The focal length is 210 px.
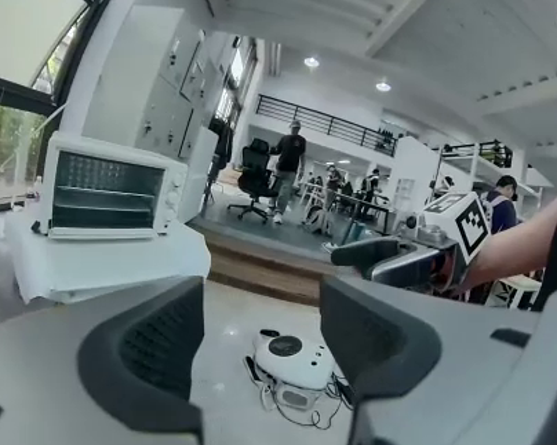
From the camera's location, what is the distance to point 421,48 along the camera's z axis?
1.705m

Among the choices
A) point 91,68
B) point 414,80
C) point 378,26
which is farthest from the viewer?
point 414,80

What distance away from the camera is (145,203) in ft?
2.067

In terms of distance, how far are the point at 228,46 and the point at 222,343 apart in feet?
12.484

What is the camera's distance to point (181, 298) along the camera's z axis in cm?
8.4

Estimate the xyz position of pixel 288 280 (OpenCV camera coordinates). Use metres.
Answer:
(0.103, 0.573, 2.089)

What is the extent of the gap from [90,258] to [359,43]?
116.33 inches

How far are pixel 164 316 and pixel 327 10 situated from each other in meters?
2.750

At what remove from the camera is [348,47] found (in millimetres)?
1834

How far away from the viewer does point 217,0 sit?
146.5 cm

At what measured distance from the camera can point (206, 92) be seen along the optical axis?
154.5 cm

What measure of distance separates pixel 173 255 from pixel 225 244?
154.4cm

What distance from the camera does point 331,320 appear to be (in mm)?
92

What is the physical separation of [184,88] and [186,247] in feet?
3.796

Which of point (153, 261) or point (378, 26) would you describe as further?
point (378, 26)

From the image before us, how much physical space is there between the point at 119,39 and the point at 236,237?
2123mm

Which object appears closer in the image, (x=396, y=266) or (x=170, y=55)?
(x=396, y=266)

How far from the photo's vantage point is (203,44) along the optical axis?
3.670 feet

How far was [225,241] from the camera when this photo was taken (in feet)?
7.225

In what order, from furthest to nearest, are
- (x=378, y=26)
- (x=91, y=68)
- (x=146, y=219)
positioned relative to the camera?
(x=378, y=26) > (x=91, y=68) > (x=146, y=219)

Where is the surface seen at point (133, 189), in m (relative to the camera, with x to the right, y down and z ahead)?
(-0.460, -0.087, 0.571)

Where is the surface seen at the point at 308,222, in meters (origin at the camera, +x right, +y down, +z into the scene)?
(0.483, 0.006, 3.432)

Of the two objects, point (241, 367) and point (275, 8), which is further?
point (275, 8)
